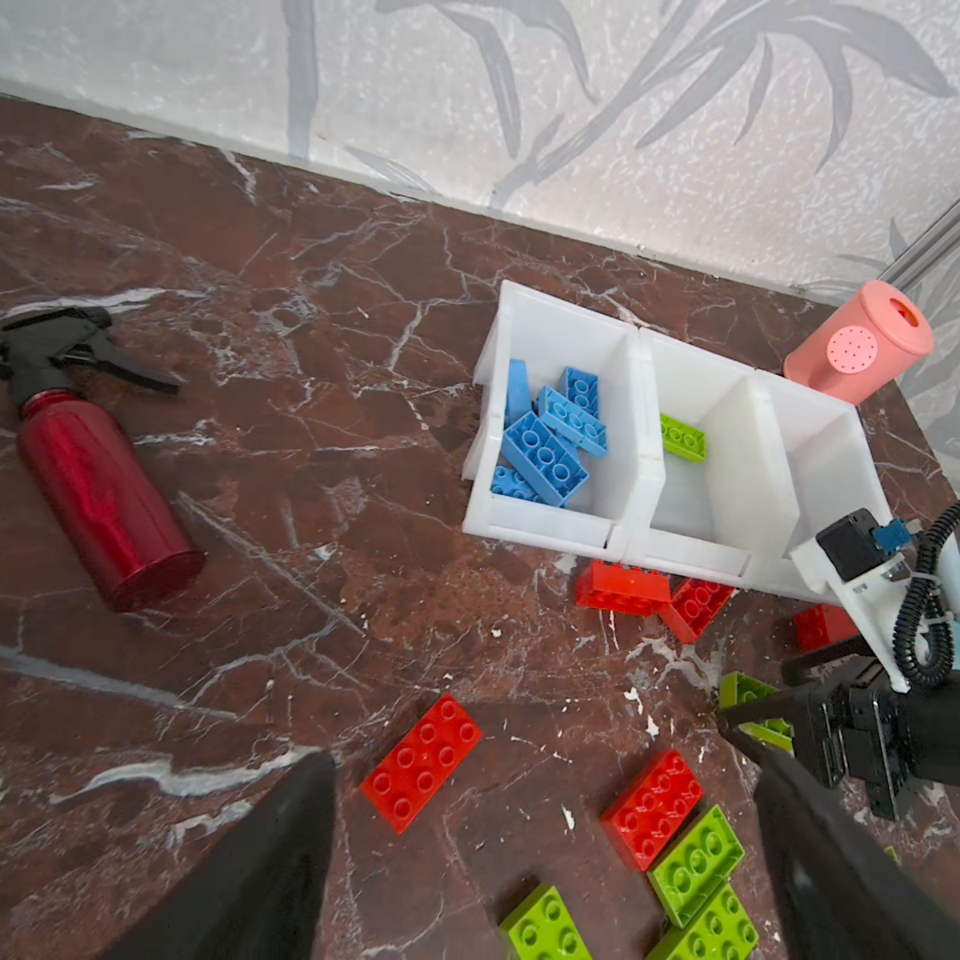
Question: Tell me whether the red spray bottle @ (140, 554) is left or right of the green lego @ (716, 928) in the image.
Answer: left

Question: To get the red lego @ (433, 748) over to the green lego @ (716, 928), would it have to go right or left in the image?
Answer: right

Question: hey, in this photo is the lime green studded plastic brick @ (705, 854) on the left or right side of the red spray bottle @ (140, 554)?
Answer: right

Question: in the photo, does the red spray bottle @ (140, 554) have to go down or up to get to the green lego @ (716, 928)?
Answer: down

Question: Relative to the lime green studded plastic brick @ (705, 854), is the red spray bottle @ (140, 554) up or down in the image?
Answer: up

